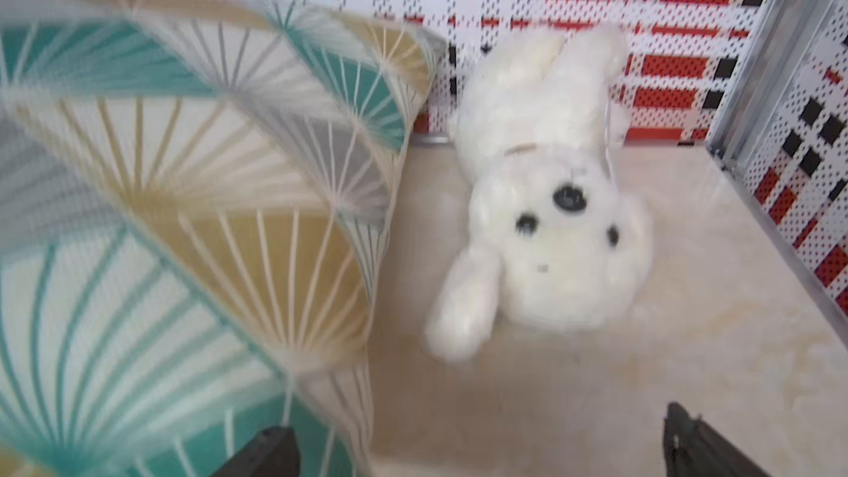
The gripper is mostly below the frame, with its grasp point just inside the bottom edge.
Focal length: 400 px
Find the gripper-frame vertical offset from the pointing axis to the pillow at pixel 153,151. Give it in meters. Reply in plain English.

The gripper's vertical error to the pillow at pixel 153,151, expressed in its own frame, is 0.043 meters up.

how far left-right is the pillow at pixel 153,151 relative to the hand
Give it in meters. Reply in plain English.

Seen from the wrist camera, the pillow at pixel 153,151 is offset from the fingertips by 0.129 meters to the left.

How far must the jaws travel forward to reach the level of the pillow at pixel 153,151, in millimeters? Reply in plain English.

Along the gripper's pointing direction, the pillow at pixel 153,151 lies ahead of the fingertips by 90 millimeters.

